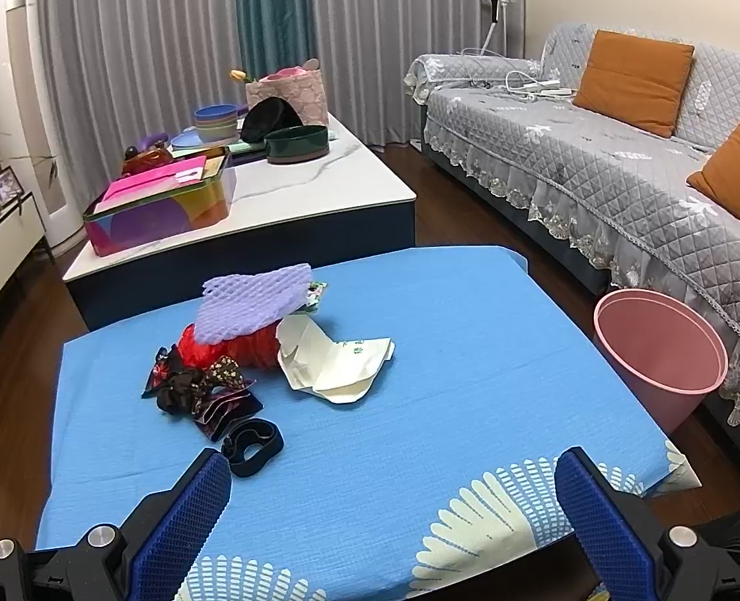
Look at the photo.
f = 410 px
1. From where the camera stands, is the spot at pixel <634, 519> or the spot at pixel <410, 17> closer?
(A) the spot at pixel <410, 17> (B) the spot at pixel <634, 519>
B
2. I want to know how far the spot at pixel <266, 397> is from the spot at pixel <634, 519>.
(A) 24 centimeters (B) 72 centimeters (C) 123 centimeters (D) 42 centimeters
D
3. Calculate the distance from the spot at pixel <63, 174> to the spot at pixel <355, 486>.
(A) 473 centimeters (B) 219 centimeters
B
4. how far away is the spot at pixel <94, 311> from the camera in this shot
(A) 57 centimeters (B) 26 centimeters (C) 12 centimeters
A
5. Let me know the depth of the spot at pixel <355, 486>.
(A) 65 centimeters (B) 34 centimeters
B
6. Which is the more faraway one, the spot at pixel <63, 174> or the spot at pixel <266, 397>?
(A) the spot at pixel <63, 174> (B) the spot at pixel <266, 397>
A
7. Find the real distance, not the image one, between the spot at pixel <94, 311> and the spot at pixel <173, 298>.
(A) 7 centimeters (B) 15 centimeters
B
